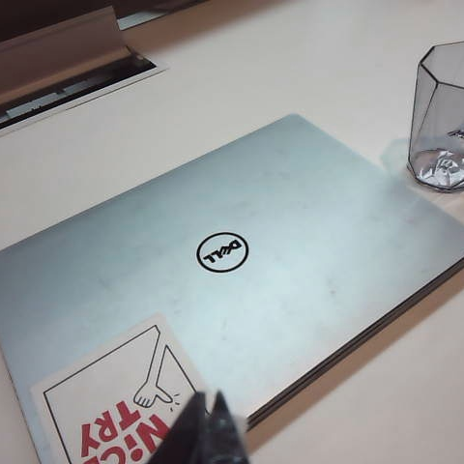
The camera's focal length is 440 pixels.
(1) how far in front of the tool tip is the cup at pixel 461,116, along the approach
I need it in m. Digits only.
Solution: 0.268
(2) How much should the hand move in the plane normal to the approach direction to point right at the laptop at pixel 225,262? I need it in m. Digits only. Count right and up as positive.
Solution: (-0.012, -0.099)
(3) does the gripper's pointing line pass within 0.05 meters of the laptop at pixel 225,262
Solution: No
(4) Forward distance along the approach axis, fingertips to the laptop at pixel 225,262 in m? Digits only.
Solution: 0.211
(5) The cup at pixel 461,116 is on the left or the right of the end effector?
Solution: right
